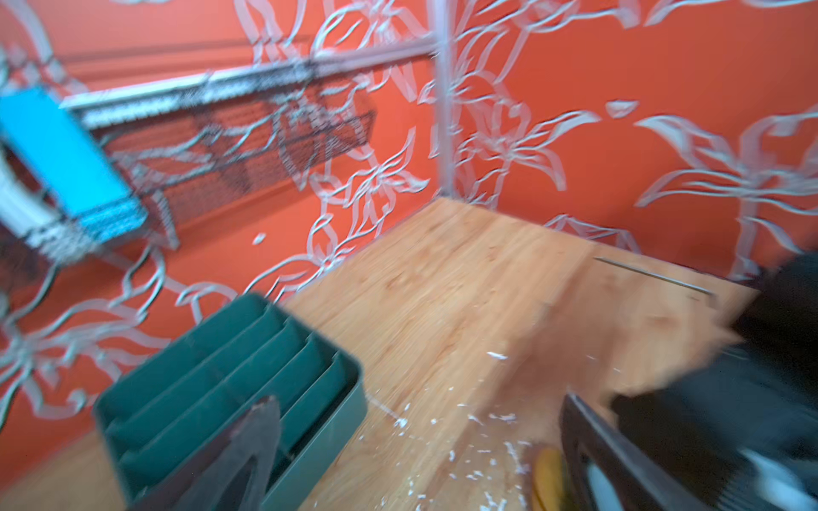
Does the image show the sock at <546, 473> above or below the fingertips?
below
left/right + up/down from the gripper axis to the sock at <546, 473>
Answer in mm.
155 mm right and 282 mm down
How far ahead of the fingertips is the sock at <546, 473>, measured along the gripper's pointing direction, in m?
0.12 m
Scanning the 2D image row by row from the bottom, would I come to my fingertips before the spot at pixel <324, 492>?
no
